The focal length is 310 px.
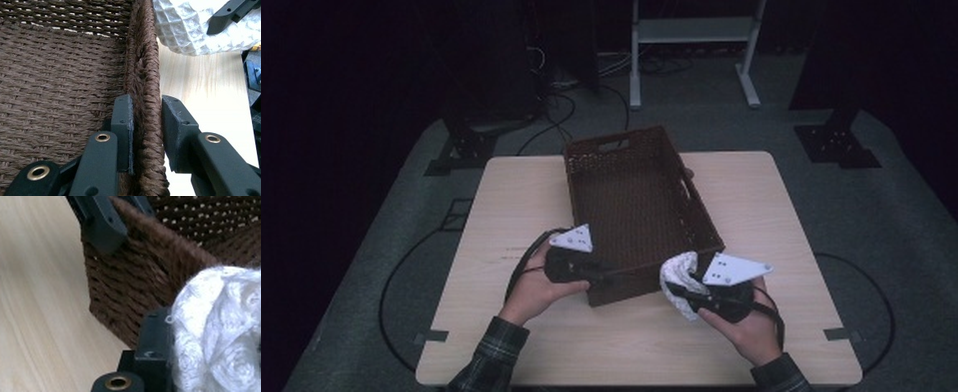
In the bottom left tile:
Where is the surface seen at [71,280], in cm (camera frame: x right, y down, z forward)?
(-5.7, -1.3, 32.2)

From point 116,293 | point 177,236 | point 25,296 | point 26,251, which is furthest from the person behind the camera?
point 26,251

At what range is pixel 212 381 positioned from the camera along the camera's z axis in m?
0.071

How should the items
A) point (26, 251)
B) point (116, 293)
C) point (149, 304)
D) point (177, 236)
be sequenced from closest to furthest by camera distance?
point (177, 236), point (149, 304), point (116, 293), point (26, 251)

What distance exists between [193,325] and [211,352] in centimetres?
1.1

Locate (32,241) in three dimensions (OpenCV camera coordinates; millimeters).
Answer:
(-109, -59, 373)

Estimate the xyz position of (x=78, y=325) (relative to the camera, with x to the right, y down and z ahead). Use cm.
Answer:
(-4.4, 2.7, 27.9)

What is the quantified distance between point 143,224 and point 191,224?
15.9cm

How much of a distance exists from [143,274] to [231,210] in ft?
0.676

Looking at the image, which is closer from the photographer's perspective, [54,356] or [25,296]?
[54,356]

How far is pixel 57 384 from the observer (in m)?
0.235

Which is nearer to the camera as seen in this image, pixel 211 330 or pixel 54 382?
pixel 211 330

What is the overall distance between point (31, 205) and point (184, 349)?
1.321ft

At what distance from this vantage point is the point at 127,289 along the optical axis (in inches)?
8.64

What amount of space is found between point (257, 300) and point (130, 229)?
0.118 metres

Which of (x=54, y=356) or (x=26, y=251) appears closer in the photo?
(x=54, y=356)

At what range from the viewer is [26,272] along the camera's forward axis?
0.331 meters

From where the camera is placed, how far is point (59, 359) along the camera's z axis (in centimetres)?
25.1

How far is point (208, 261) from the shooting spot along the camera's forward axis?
13.8cm

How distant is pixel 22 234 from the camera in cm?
38.4

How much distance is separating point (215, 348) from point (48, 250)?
313 millimetres

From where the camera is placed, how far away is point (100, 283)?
0.247 metres

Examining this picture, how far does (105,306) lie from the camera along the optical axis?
0.256 meters
